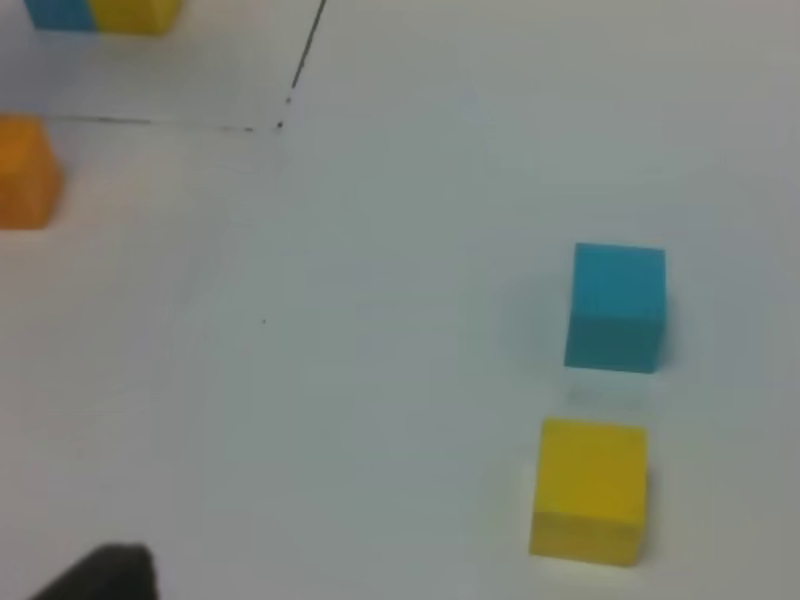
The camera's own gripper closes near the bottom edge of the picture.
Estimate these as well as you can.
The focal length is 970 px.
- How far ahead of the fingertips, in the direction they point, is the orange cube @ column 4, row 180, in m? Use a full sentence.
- Measured along the approach axis, the fingertips are short of the orange cube @ column 4, row 180 by 0.358 metres.
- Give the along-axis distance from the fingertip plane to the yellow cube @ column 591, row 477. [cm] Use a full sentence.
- Along the tool axis, the yellow cube @ column 591, row 477 sits beyond the tool tip by 20.7 centimetres.
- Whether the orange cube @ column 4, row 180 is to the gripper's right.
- no
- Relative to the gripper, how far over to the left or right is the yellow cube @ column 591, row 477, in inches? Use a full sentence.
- In the left-right direction, the yellow cube @ column 591, row 477 is displaced from the claw by 2.0 inches to the right.
